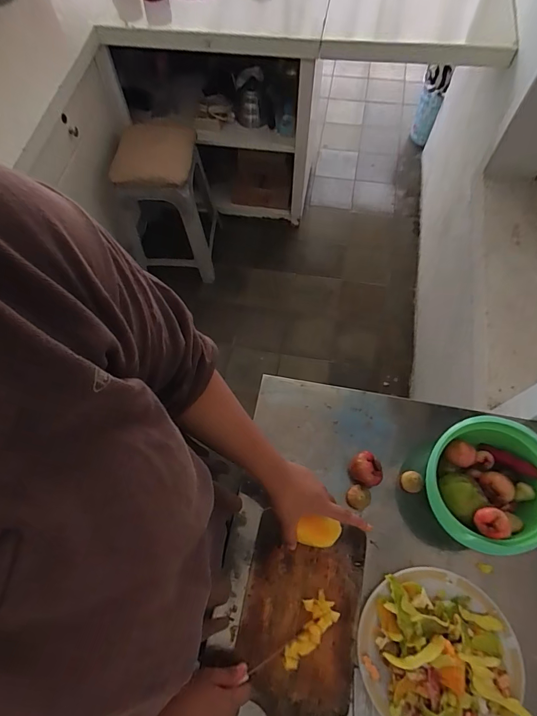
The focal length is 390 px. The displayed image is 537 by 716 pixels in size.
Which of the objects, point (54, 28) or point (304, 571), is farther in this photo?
point (54, 28)

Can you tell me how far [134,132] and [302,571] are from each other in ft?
5.04

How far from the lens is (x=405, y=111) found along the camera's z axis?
2156mm

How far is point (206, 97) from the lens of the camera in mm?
1562

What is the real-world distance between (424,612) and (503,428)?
0.979 ft

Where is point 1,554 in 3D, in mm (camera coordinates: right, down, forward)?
(-118, 87, 159)

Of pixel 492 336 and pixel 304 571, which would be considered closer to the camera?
pixel 304 571

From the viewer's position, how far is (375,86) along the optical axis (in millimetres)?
2335

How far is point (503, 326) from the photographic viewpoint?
1002mm

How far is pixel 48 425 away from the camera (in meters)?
0.19

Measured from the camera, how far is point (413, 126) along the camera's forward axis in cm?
209.7

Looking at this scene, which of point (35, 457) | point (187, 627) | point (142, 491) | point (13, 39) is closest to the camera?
point (35, 457)

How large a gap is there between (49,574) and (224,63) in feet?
6.15

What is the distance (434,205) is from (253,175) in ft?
2.61

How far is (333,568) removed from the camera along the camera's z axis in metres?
0.58

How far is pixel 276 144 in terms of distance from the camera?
1.57 m

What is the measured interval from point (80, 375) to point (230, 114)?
1.65 metres

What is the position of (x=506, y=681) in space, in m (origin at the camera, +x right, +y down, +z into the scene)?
(0.319, 0.436, 0.502)

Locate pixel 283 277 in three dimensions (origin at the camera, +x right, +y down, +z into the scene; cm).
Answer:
(6.4, -35.5, 178.6)

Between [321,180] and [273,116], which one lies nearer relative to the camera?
[273,116]

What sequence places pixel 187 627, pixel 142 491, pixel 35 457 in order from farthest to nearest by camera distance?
pixel 187 627, pixel 142 491, pixel 35 457

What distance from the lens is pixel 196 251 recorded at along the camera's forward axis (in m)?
1.60

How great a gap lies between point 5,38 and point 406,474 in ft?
5.62
